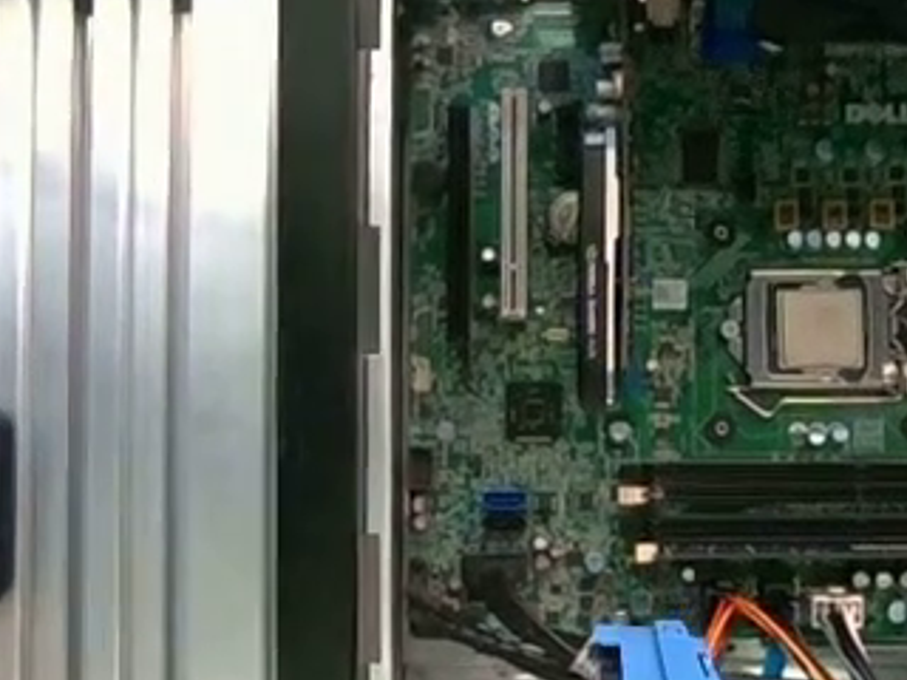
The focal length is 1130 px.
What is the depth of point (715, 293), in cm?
42.8
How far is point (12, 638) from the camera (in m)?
0.44
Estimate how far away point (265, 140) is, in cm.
44.3
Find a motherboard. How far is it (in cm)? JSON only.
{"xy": [729, 324], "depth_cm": 42.5}
